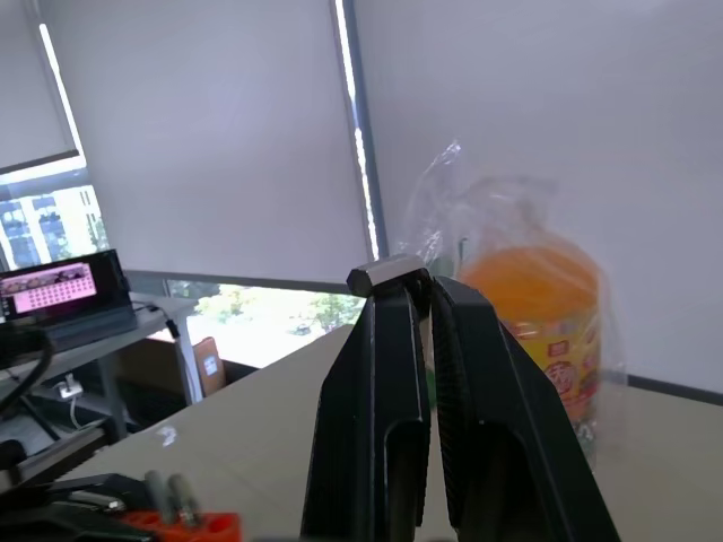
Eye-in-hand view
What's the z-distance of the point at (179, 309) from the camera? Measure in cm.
123.2 centimeters
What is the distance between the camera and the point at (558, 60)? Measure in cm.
58.8 centimeters
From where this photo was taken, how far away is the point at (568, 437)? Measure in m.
0.061 meters
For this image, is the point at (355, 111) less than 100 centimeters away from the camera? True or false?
true
